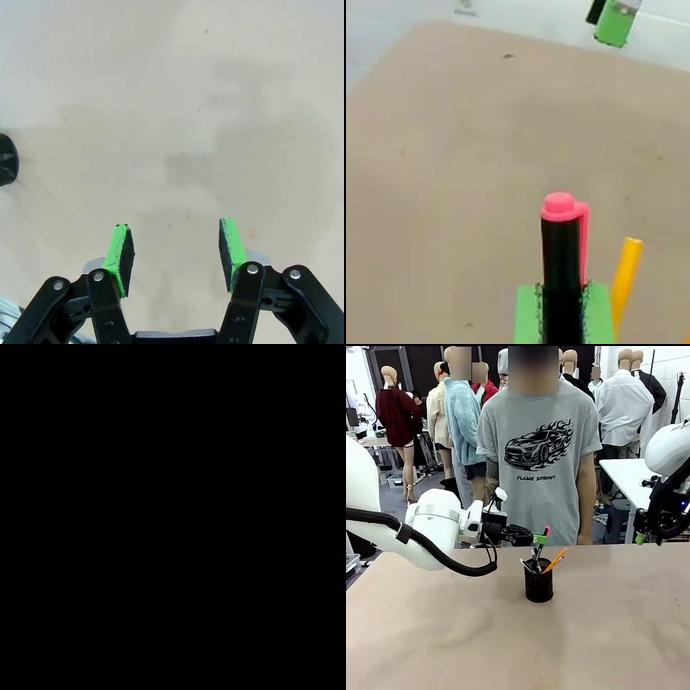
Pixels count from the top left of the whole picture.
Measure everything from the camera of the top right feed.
**Question:** What's the distance to the surface at [359, 6] from the camera position (feet)? A rough figure will do. Spell it out.
**Answer:** six feet

**Question:** What is the distance between the camera and the surface at [387, 64] (feet)? A rough figure will do. Spell it out.
**Answer:** two feet

**Question:** Next, the distance between the surface at [633, 49] and the surface at [379, 8]. I need it in feet. A rough figure will do. Spell it out.
**Answer:** three feet

